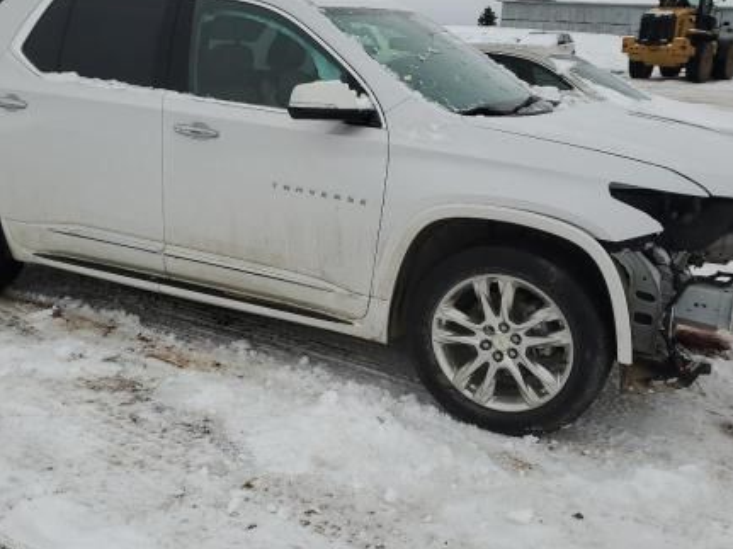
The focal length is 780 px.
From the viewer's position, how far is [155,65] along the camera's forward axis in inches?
149

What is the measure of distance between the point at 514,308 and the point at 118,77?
7.43ft

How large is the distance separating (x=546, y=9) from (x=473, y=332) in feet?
256

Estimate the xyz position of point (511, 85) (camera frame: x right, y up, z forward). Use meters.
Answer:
(0.76, 0.99, 4.10)

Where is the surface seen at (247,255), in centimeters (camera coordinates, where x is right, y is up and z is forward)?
(-56, 9, 366)

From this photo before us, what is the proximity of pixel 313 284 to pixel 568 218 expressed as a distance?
1.17 metres

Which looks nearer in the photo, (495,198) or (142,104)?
(495,198)

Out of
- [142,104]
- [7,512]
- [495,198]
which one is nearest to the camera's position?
[7,512]

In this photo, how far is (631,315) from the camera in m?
3.23

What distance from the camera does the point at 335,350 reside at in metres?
4.14

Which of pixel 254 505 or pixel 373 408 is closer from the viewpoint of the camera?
pixel 254 505

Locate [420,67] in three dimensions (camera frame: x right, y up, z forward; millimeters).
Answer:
(262, 999, 3720)

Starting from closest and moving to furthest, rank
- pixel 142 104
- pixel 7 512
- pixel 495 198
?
pixel 7 512
pixel 495 198
pixel 142 104

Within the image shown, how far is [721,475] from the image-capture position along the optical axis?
3.27 m

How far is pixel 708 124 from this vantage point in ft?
24.8

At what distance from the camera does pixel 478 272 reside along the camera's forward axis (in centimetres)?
328

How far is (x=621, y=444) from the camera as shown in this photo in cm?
345

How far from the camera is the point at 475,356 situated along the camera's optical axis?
11.4ft

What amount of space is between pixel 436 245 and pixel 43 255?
88.1 inches

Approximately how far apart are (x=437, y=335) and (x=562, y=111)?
1316 mm

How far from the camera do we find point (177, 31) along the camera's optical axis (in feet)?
12.4

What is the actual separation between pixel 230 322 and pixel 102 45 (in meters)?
1.66

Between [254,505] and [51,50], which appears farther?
[51,50]
